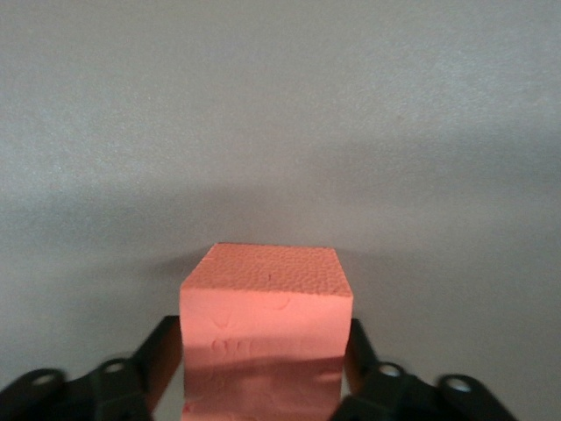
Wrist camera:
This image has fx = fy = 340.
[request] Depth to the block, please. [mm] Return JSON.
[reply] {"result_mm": 114}
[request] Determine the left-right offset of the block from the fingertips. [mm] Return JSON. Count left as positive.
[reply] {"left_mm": -5}
